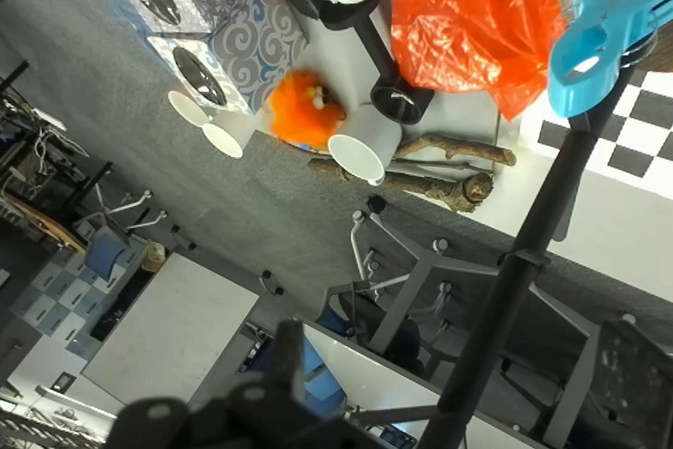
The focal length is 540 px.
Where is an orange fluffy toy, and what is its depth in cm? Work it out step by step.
Location: (306, 121)
Opposite edges: (285, 140), (322, 85)
Apparent span = √((322 − 285)² + (140 − 85)²) = 66 px
Real span ≈ 9.4 cm
Depth = focal length × real span / apparent span = 540 × 9.4 / 66 = 76.9 cm
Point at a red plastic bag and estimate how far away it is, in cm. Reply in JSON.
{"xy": [471, 45], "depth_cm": 54.0}
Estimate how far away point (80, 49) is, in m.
3.372
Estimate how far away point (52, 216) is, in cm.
543.0
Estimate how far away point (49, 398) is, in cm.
593.6
